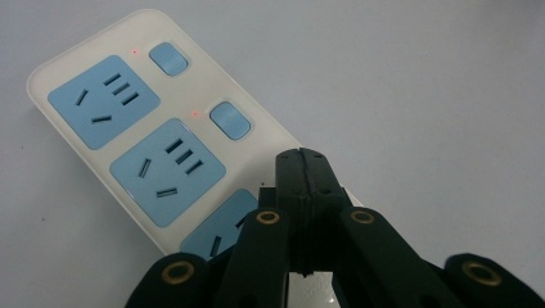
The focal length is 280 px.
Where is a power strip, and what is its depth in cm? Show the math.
Position in the image: (172, 135)
Endpoints: (105, 186), (221, 70)
Span in the image = √((221 - 105)² + (186 - 70)²) = 164 px
True span ≈ 7.1 cm
Depth = focal length · true span / span in the image = 280 · 7.1 / 164 = 12.1 cm
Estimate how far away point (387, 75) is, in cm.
17.7
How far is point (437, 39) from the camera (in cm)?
19.2
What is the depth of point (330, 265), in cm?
7.7
